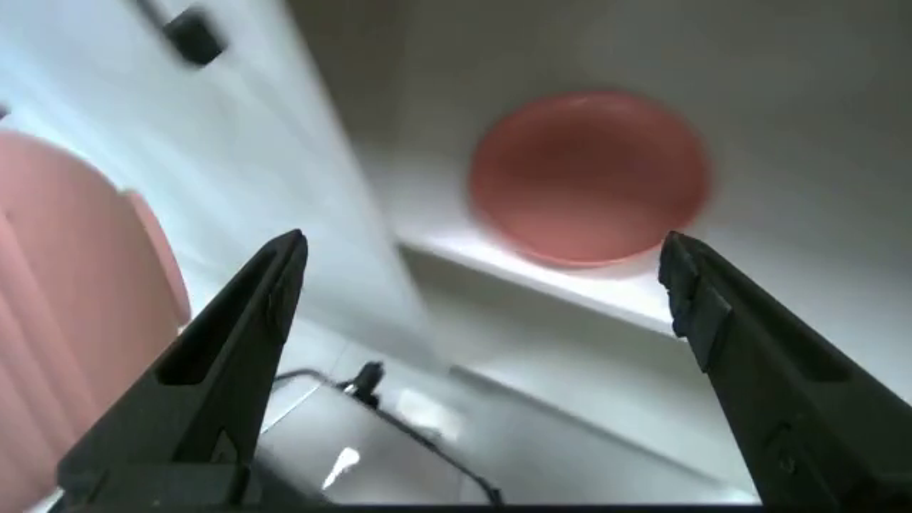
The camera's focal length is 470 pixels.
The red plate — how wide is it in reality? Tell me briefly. The breadth of the red plate is about 17.6 cm.
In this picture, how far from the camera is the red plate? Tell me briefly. The red plate appears at a camera distance of 35.3 cm.
